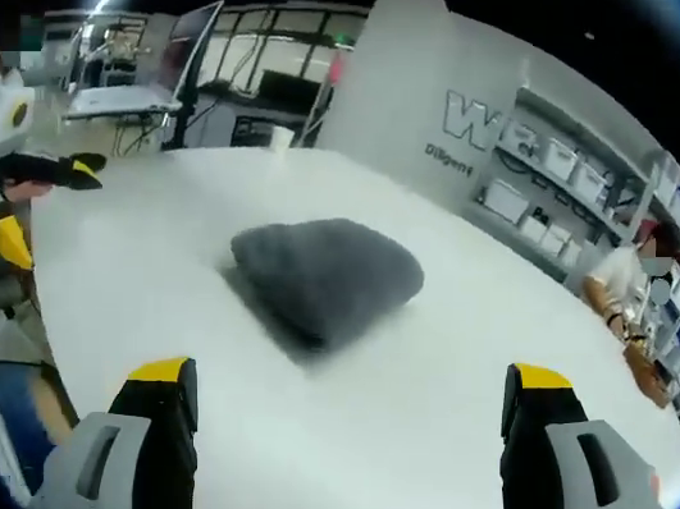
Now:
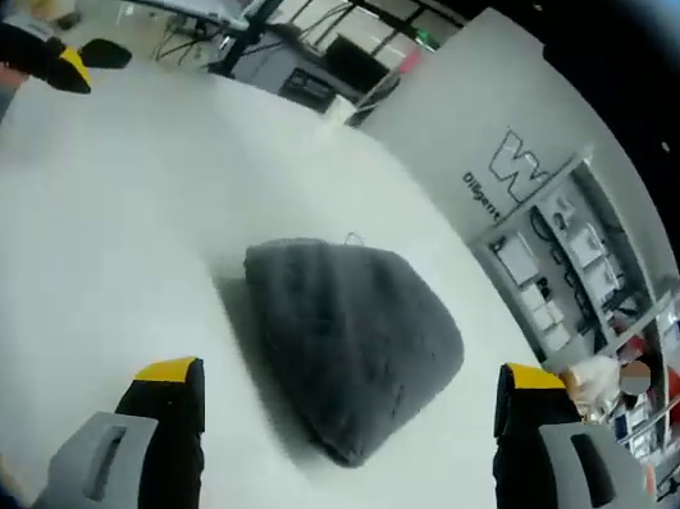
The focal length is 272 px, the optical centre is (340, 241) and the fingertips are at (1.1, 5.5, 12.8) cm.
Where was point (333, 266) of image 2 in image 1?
[290, 234]
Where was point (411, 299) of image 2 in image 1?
[358, 241]
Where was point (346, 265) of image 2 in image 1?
[301, 231]
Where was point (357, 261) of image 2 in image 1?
[310, 227]
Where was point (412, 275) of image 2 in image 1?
[359, 227]
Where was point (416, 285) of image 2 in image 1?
[362, 232]
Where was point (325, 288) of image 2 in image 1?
[285, 246]
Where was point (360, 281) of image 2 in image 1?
[314, 238]
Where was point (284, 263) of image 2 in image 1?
[253, 241]
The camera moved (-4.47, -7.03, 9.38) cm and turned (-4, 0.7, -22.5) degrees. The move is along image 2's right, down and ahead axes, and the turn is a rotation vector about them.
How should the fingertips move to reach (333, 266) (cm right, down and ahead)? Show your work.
In image 1: (290, 234)
Lens distortion: small
Corrected for the turn = (290, 234) rotated by (4, -0.7, 22.5) degrees = (297, 196)
Shift in y = 196 - 266 = -70 px
Pixels from centre = 196 - 241 = -45 px
Depth = (focal length * move down - pixels from centre * move ahead) / shift = (272 * (-7.03) - (-45) * 9.38) / (-70) = (-1912.16 - (-422.1)) / (-70) = -1490.06 / (-70) = 21.3 cm
Right of the camera = (x - centre x) * depth / focal length = (333 - 340) * 21.3 / 272 = -0.5 cm
Down from the camera = (y - centre y) * depth / focal length = (266 - 241) * 21.3 / 272 = 2.0 cm
Offset = (right, down, depth) - fingertips = (-0.5, 2.0, 21.3) - (1.1, 5.5, 12.8) = (-1.6, -3.5, 8.5) cm
Between the fingers? no
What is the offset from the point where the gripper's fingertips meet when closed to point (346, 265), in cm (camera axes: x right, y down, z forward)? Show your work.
In image 1: (301, 231)
Lens distortion: small
Corrected for the turn = (301, 231) rotated by (4, -0.7, 22.5) degrees = (308, 197)
Shift in y = 197 - 265 = -68 px
Pixels from centre = 197 - 241 = -44 px
Depth = (focal length * move down - pixels from centre * move ahead) / shift = (272 * (-7.03) - (-44) * 9.38) / (-68) = (-1912.16 - (-412.72)) / (-68) = -1499.44 / (-68) = 22.1 cm
Right of the camera = (x - centre x) * depth / focal length = (346 - 340) * 22.1 / 272 = 0.5 cm
Down from the camera = (y - centre y) * depth / focal length = (265 - 241) * 22.1 / 272 = 2.0 cm
Offset = (right, down, depth) - fingertips = (0.5, 2.0, 22.1) - (1.1, 5.5, 12.8) = (-0.6, -3.5, 9.3) cm
Between the fingers? no
